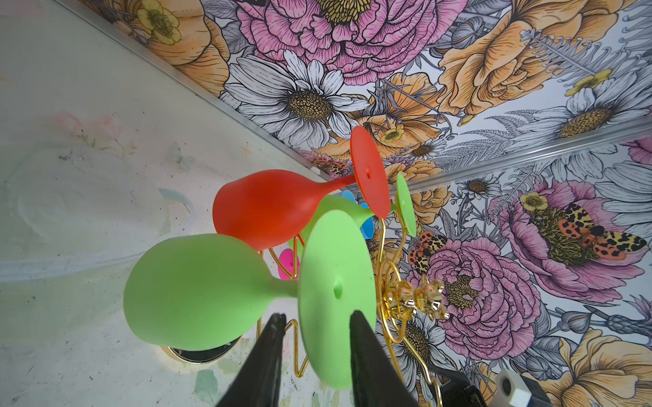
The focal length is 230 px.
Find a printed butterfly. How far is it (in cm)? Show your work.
Pixel: (431, 242)
Opposite edges: (414, 267), (435, 234)
Apparent size = sqrt((435 - 414)^2 + (267 - 234)^2) = 39 px
True size: about 13.9 cm
Depth = focal length * true size / apparent size = 230 * 13.9 / 39 = 82.0 cm
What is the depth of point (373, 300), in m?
0.14
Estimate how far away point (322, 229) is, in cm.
10.9
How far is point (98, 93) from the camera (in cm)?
30.4
